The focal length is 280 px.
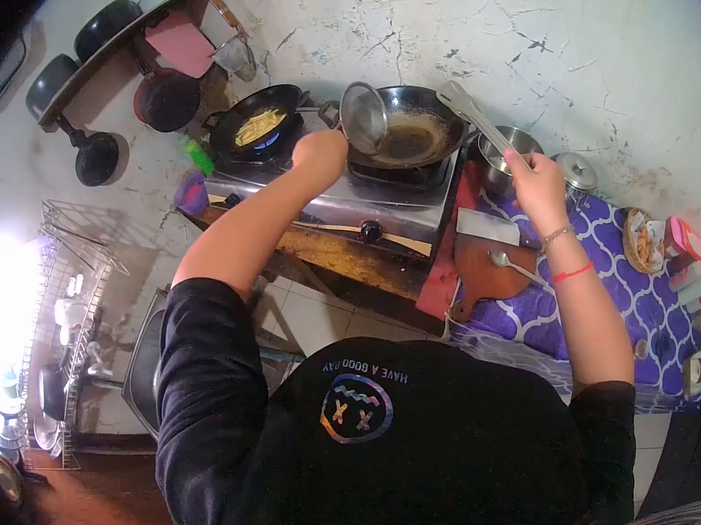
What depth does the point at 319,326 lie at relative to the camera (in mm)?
1486

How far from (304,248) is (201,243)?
452mm

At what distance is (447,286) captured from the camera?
23.02 inches

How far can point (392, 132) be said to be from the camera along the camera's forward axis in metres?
0.61

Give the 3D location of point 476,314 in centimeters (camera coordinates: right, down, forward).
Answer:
(27.0, 11.0, 54.7)

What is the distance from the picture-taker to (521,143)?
54.9 cm

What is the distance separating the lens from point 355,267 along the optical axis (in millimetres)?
661

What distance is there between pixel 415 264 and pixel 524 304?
27.0 centimetres

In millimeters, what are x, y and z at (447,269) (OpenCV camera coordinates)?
(217, 15, 597)

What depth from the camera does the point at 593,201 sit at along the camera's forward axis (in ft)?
1.89

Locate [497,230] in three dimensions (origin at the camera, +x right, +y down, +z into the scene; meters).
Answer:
(0.342, -0.078, 0.586)

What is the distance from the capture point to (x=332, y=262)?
26.65 inches

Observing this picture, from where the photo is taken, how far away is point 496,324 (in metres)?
0.53

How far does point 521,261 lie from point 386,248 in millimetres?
320

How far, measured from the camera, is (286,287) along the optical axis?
1.65 m
